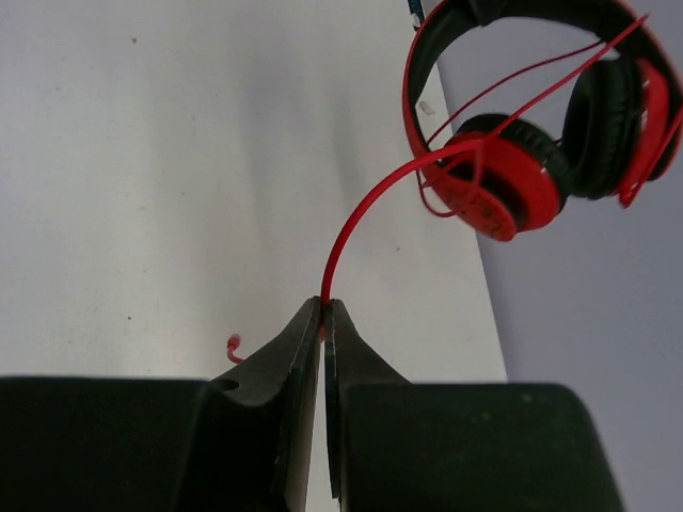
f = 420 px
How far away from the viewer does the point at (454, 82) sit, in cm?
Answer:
Somewhere near 71.7 centimeters.
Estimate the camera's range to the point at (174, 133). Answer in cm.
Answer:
Somewhere near 46.5 centimeters.
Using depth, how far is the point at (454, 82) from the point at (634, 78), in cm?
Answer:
Best guess: 51.5 centimeters.
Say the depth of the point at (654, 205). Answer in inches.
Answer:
It's roughly 18.7 inches from the lens.
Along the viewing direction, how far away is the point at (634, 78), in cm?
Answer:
About 24.4 centimeters.
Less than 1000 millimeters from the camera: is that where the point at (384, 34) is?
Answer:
Yes.
